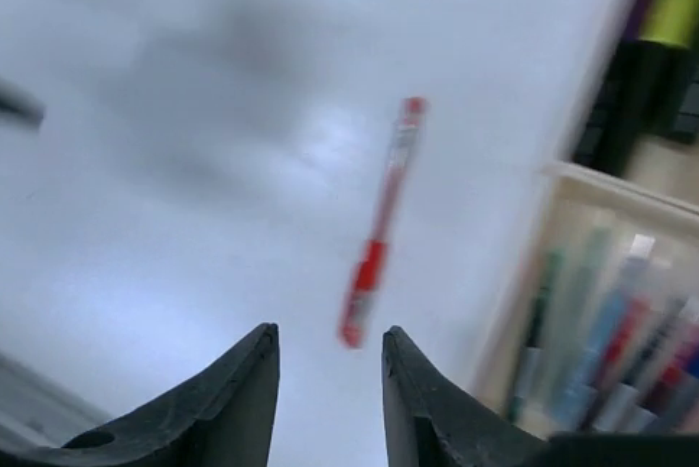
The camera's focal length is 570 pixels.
Looking at the image, is the red pen at pixel (364, 284) situated on the gripper's left or right?
Right, no doubt.

